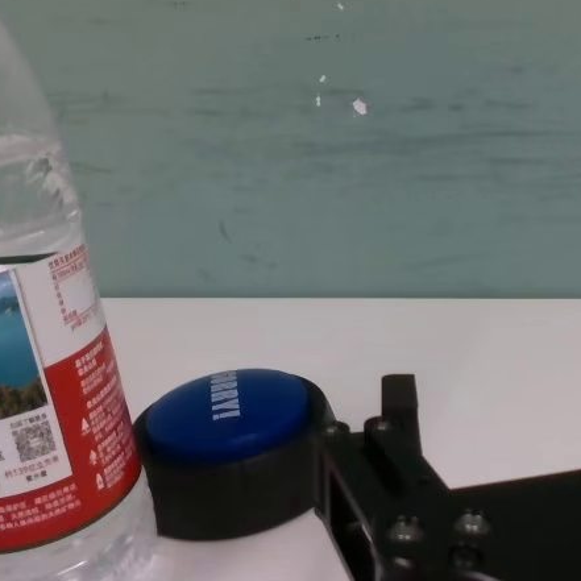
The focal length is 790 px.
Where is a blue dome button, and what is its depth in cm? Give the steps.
Position in the image: (224, 416)
Edges: (146, 430), (308, 403)
Apparent size = √((308 - 146)² + (430 - 403)²) = 164 px
Real size ≈ 6.3 cm
Depth = focal length × real size / apparent size = 790 × 6.3 / 164 = 30.3 cm
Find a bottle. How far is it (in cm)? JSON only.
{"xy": [45, 494], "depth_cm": 23.7}
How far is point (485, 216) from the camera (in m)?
0.490
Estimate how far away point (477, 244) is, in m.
0.497
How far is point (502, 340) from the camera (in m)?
0.442
